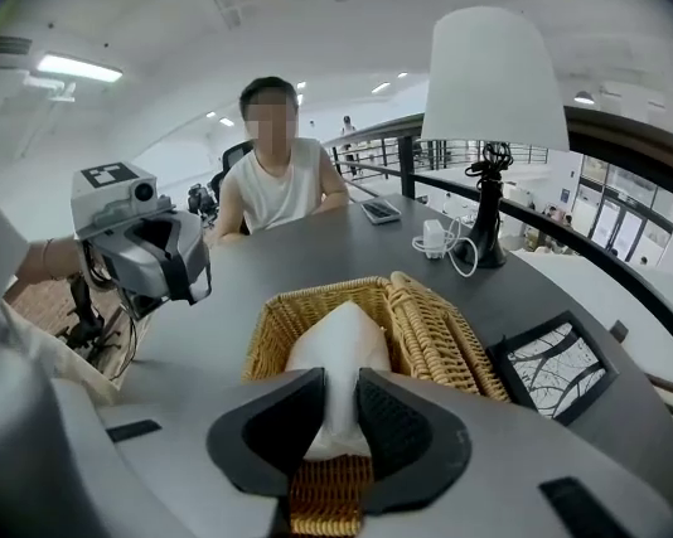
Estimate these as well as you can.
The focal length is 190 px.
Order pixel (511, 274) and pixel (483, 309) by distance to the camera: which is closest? Pixel (483, 309).
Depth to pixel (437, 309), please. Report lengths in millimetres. 159 mm.
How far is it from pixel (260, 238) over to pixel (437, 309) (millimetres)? 561 mm.
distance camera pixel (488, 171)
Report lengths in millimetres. 226 mm.
